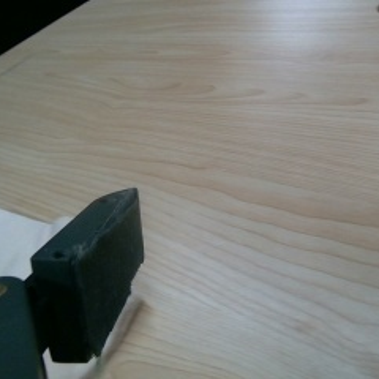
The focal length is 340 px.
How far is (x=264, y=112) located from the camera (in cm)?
26.4

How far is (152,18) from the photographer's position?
498 millimetres

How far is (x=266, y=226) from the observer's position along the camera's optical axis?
19.1 cm

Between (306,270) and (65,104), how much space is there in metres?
0.32

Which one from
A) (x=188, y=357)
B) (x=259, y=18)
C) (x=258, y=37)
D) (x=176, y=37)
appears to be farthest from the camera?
(x=176, y=37)

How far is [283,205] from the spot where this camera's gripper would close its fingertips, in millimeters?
92

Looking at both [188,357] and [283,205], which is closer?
[188,357]

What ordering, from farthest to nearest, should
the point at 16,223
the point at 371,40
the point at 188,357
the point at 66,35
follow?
1. the point at 66,35
2. the point at 371,40
3. the point at 16,223
4. the point at 188,357

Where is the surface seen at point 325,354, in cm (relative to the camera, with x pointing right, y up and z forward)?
(5.7, -7.0, 13.7)

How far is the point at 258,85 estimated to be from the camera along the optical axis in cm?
29.2

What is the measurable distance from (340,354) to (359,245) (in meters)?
0.06

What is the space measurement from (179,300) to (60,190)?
14.8 cm

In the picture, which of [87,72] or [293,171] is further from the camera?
[87,72]

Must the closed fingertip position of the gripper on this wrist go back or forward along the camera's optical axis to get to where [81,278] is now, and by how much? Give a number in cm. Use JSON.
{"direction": "back", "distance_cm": 4.2}

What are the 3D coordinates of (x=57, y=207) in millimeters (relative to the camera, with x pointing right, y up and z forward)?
(-94, -13, 268)

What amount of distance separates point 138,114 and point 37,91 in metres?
0.18

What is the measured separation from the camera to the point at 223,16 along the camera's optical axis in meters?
0.42

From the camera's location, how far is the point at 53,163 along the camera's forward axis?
31.2cm

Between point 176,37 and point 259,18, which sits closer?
point 259,18

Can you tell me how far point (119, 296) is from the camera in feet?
0.27

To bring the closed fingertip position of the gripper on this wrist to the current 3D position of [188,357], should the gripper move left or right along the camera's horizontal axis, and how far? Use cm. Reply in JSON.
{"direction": "left", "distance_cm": 2.7}

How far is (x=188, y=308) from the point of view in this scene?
175mm

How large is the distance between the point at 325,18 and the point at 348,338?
325 millimetres

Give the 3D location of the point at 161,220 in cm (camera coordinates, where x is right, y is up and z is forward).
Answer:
(-1.6, -2.0, 22.3)

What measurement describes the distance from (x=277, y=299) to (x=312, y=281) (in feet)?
0.06

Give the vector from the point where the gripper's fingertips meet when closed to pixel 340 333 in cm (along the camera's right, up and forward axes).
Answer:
(3.8, -5.6, 3.1)

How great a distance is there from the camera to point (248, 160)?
0.23 m
